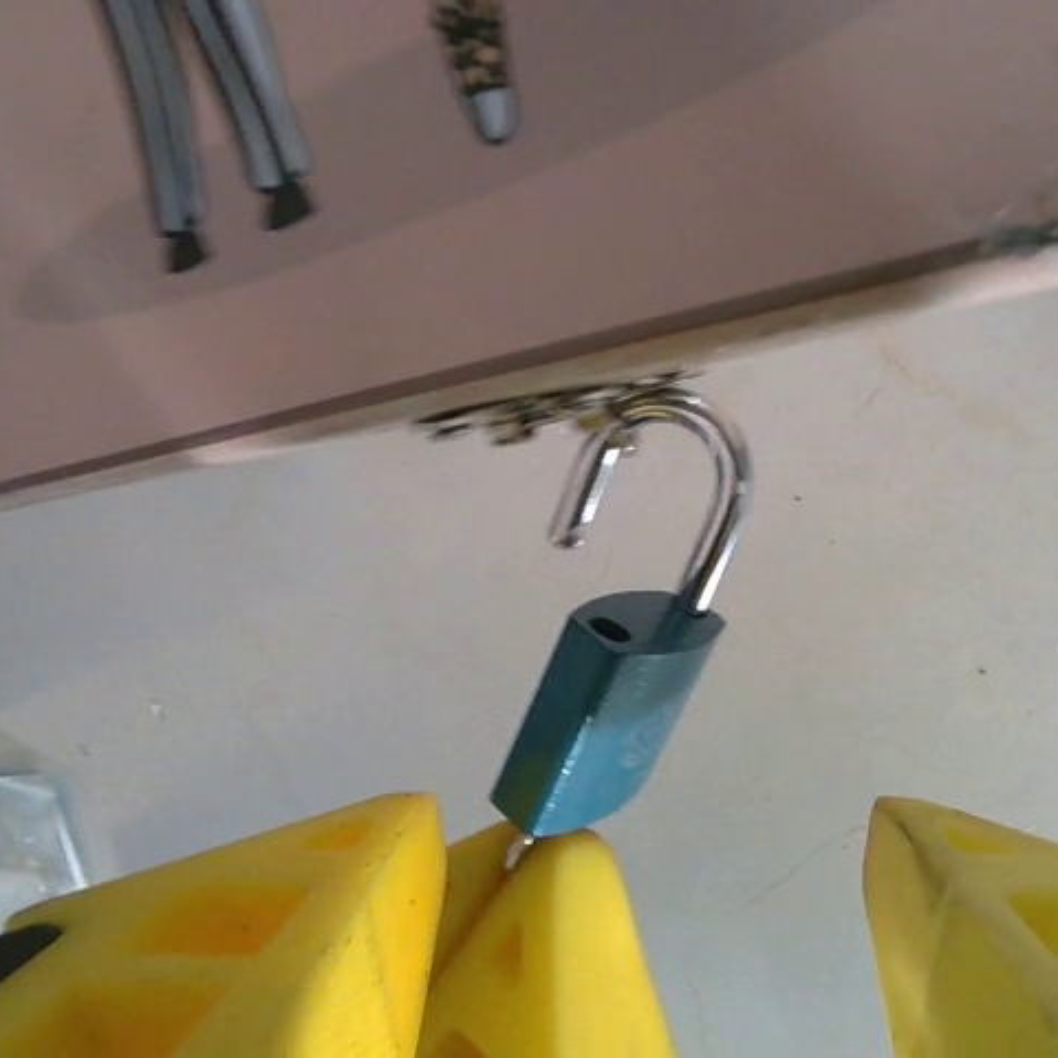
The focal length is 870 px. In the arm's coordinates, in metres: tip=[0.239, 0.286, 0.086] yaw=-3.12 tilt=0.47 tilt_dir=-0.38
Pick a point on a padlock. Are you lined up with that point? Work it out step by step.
Padlock: at (631, 655)
Where the gripper would land: (828, 607)
Gap right in the image ≈ -0.009 m
Gap up in the image ≈ 0.016 m, after correcting for the viewing angle (in raw pixels, the point is below the landing spot)
Image right, in the arm's axes = (cos(yaw), sin(yaw)) = (cos(-3.12), sin(-3.12)) = (-1.000, -0.022)
Image up, in the arm's axes = (-sin(yaw), cos(yaw)) = (0.022, -1.000)
Move = gap right · image right + gap up · image up = -0.009 · (-1.000, -0.022) + 0.016 · (0.022, -1.000) = (0.009, -0.016) m
New position = tip + move = (0.239, 0.286) + (0.009, -0.016) = (0.248, 0.270) m
Length of the move = √(0.009² + (-0.016)²) = 0.018 m
Lined up (within 0.02 m)? 0.018 < 0.02, so yes
